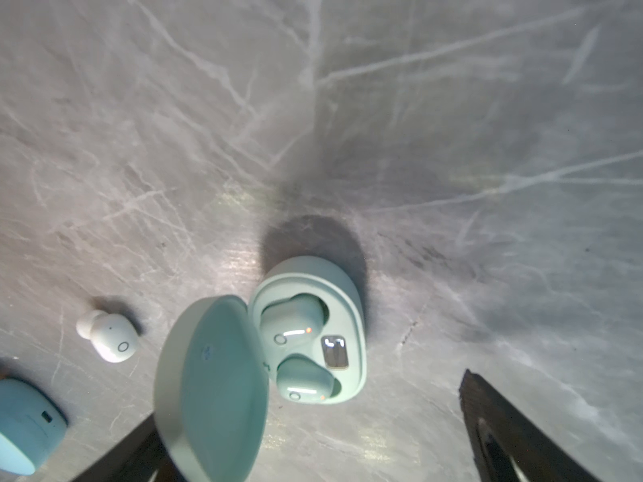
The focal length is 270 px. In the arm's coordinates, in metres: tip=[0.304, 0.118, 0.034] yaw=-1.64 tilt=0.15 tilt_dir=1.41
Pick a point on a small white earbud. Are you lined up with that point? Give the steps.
Small white earbud: at (110, 332)
Spot straight below the gripper: (339, 381)
Error right in the picture ≈ -0.104 m
Error up in the picture ≈ -0.001 m
Picture right, in the arm's axes = (cos(yaw), sin(yaw)) = (cos(-1.64), sin(-1.64)) = (-0.069, -0.998)
Picture up, in the arm's axes = (-sin(yaw), cos(yaw)) = (0.998, -0.069)
Move = error right × picture right + error up × picture up = -0.104 × (-0.069, -0.998) + (-0.001) × (0.998, -0.069) = (0.006, 0.104) m
New position = tip + move = (0.304, 0.118) + (0.006, 0.104) = (0.310, 0.222) m
Length of the move = √(0.006² + 0.104²) = 0.104 m
Lined up (within 0.02 m)? 0.104 ≥ 0.02, so no
